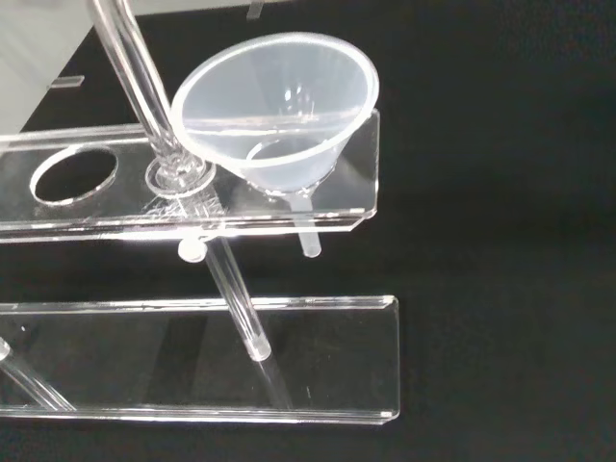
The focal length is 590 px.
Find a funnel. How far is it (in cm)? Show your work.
Location: (270, 110)
Edge pixels: (242, 177), (356, 49)
Apparent size = sqrt((356 - 242)**2 + (177 - 49)**2) = 171 px
Physical size ~ 7.6 cm
Distance = focal length * physical size / apparent size = 590 * 7.6 / 171 = 26.2 cm
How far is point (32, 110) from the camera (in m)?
0.736
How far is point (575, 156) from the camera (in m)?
0.519
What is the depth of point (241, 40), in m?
0.744
